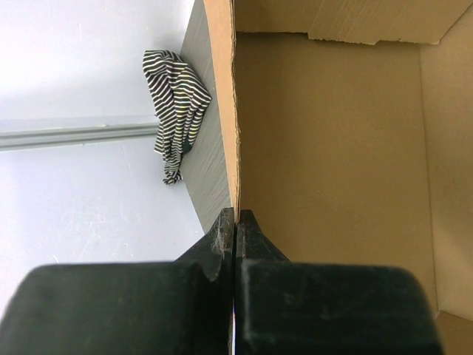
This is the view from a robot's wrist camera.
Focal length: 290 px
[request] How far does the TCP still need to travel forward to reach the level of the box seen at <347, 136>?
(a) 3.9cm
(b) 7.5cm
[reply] b
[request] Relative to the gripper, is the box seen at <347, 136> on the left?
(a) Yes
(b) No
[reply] b
